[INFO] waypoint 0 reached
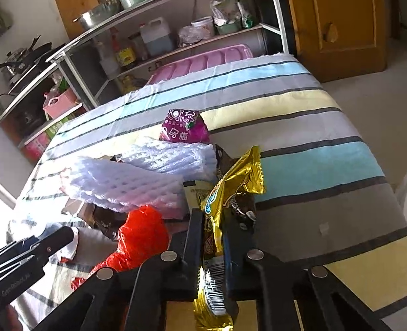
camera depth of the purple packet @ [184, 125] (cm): 19.9
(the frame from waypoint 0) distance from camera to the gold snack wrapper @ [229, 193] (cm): 12.7
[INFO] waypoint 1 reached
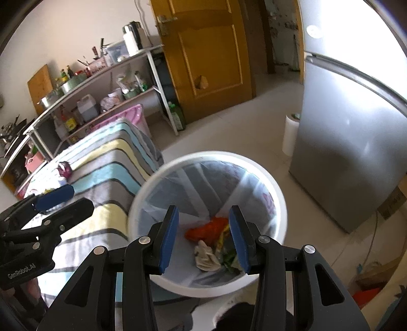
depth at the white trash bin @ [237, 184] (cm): 30.0
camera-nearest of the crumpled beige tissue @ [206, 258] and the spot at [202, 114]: crumpled beige tissue @ [206, 258]
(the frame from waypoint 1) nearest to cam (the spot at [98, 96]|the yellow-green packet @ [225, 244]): yellow-green packet @ [225, 244]
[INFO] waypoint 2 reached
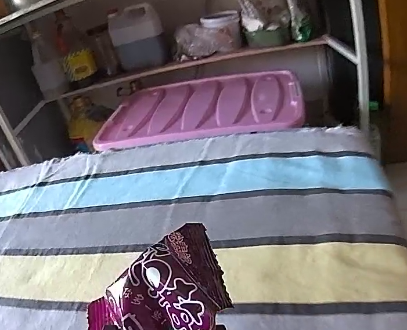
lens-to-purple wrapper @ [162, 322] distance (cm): 9.7
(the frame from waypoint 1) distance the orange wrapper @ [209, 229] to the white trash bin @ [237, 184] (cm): 12.1
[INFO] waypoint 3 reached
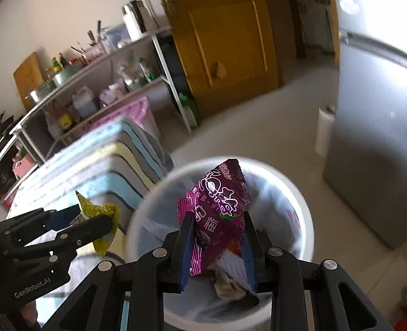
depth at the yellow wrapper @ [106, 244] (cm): 13.8
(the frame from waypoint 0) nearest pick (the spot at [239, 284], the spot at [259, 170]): spot at [239, 284]
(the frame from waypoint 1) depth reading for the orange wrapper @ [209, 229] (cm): 33.3
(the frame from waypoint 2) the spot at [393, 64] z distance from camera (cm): 93.7
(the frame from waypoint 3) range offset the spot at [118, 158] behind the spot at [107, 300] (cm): 27.9
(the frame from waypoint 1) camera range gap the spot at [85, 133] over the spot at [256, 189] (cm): 84.3
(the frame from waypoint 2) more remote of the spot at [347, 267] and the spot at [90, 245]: spot at [90, 245]
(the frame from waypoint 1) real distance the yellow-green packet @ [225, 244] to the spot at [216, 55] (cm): 132.4
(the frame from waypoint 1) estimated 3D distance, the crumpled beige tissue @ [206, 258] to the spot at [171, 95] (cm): 121.2
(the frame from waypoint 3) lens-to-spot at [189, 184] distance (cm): 30.1
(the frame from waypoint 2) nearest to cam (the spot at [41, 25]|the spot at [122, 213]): spot at [122, 213]
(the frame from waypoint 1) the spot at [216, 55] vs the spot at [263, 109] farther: spot at [263, 109]
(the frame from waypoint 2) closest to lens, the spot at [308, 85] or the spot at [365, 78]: spot at [365, 78]
